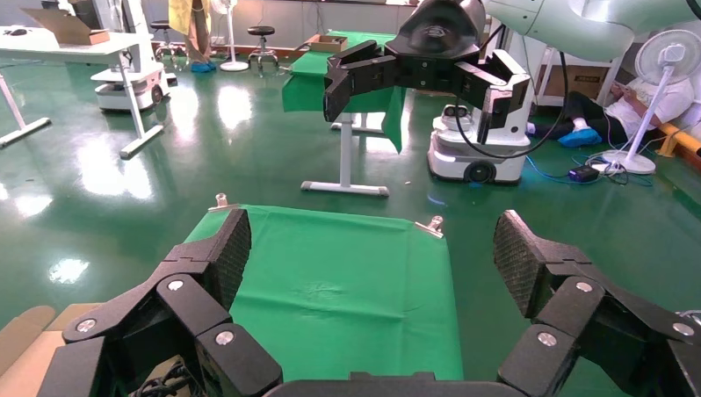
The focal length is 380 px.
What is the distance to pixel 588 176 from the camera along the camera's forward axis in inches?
98.33

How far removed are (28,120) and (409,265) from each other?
3620mm

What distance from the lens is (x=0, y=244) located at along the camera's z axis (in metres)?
1.848

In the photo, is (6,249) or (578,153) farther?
(578,153)

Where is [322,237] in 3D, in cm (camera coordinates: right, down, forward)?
(-6.3, 8.9, 86.9)

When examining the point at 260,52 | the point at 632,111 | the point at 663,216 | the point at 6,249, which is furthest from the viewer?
the point at 260,52

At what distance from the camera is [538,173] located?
2.606 m

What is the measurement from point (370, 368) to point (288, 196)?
1758 mm

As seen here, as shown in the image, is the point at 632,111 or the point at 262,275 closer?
the point at 262,275

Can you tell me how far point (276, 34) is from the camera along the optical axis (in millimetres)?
4785

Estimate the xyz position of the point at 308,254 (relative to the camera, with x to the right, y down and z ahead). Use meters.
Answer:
(-0.090, 0.120, 0.821)

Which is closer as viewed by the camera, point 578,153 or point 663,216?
point 663,216

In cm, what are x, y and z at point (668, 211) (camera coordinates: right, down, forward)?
(189.8, 7.7, 226.7)

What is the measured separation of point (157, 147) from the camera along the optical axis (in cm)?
275.2

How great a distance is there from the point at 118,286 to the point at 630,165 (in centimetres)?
313.1

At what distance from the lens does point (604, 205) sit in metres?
2.297

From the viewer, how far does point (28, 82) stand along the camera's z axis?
381.9 centimetres

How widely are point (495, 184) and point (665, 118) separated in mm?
1412

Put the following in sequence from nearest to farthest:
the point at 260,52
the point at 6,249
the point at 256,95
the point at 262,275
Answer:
the point at 262,275 → the point at 6,249 → the point at 256,95 → the point at 260,52

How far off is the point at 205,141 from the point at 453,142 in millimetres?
1808

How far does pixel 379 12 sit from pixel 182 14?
2215 millimetres

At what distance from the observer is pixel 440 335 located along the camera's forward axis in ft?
2.155

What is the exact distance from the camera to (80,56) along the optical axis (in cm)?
232.8
